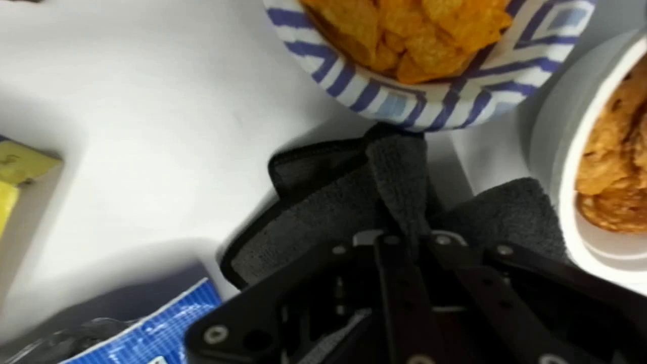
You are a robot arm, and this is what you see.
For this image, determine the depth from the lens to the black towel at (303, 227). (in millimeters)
Somewhere near 184mm.

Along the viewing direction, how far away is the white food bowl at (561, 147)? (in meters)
That's 0.166m.

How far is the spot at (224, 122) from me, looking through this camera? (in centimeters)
18.4cm, roughly.

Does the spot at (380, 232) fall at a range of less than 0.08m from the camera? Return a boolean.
False

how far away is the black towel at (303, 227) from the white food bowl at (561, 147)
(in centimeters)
Around 12.4cm.

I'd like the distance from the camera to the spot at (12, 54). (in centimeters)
The depth is 15.5cm.

